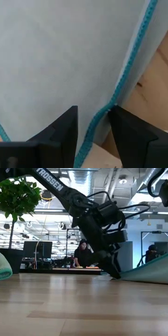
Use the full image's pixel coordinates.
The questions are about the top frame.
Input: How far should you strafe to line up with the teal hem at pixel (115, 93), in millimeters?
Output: Right by 16 millimeters.
